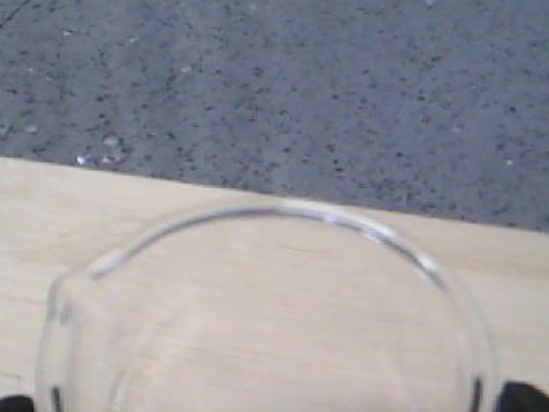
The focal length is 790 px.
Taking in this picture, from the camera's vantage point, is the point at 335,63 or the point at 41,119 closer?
the point at 41,119

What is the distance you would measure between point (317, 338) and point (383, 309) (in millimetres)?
16

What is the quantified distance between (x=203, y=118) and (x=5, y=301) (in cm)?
10.9

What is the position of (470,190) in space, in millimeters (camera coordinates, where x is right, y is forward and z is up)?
(58, 233, 4)

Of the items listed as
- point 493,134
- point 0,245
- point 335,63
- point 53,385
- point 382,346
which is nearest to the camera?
point 53,385

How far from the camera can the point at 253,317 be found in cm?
16.7

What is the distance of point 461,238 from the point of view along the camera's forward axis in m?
0.189

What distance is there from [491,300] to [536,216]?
60 millimetres

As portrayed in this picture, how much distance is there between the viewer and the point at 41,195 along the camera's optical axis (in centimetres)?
20.0

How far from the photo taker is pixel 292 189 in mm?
233

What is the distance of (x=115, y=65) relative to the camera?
286 mm

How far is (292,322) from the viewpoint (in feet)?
0.548

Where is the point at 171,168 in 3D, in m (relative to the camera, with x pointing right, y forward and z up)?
(-0.031, 0.240, 0.011)

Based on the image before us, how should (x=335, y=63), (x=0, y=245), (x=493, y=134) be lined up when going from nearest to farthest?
1. (x=0, y=245)
2. (x=493, y=134)
3. (x=335, y=63)

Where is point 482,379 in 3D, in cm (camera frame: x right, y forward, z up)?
(4.0, 15.2, -3.3)

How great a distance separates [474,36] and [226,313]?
0.618 feet

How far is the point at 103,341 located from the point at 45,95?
0.142m

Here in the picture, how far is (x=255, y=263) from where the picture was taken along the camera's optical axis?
6.94 inches

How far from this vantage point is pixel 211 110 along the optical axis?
0.868 ft

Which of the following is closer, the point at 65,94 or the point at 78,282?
the point at 78,282

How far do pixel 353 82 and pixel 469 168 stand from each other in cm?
5.9

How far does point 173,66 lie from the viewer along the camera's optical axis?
0.287m
